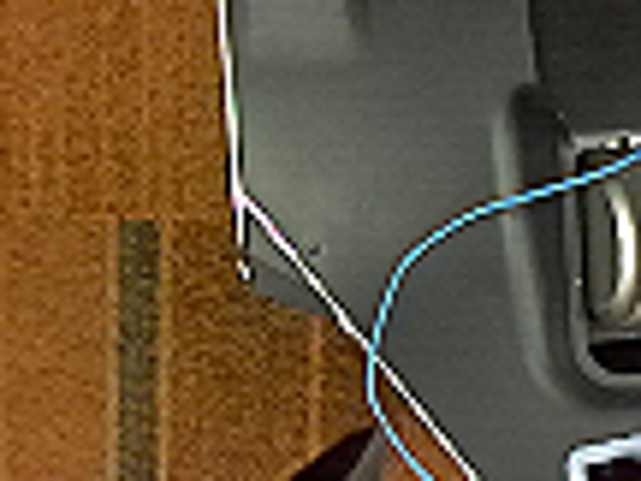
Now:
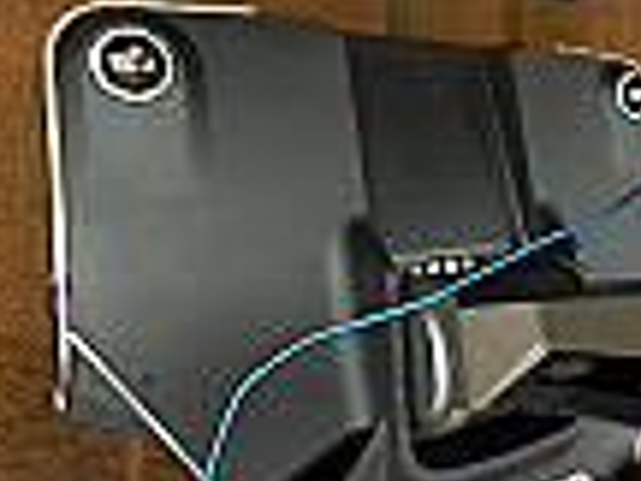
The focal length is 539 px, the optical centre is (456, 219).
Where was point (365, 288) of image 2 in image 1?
[533, 164]
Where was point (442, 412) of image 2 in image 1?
[626, 303]
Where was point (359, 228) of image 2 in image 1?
[526, 98]
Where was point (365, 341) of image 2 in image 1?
[533, 217]
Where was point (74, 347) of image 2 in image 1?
[247, 211]
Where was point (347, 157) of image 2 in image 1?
[513, 16]
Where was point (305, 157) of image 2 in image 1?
[467, 17]
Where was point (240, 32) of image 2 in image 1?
out of view
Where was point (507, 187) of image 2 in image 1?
out of view
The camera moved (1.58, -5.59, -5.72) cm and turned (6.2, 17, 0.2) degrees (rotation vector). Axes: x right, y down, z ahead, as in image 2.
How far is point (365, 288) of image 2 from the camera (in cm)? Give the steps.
Match in image 1: (533, 164)
Lens distortion: small
Corrected for the turn = (533, 164) rotated by (-6.2, -17, -0.2) degrees = (372, 223)
Shift in y = 223 - 288 = -65 px
Pixels from centre = 223 - 219 = 4 px
Depth = (focal length · move down - pixels from centre · move ahead) / shift = (539 · (-5.59) - 4 · (-5.72)) / (-65) = (-3013.01 - (-22.88)) / (-65) = -2990.13 / (-65) = 46.0 cm
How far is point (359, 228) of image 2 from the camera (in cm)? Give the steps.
Match in image 1: (526, 98)
Lens distortion: small
Corrected for the turn = (526, 98) rotated by (-6.2, -17, -0.2) degrees = (365, 158)
Shift in y = 158 - 228 = -70 px
Pixels from centre = 158 - 219 = -61 px
Depth = (focal length · move down - pixels from centre · move ahead) / shift = (539 · (-5.59) - (-61) · (-5.72)) / (-70) = (-3013.01 - 348.92) / (-70) = -3361.93 / (-70) = 48.0 cm
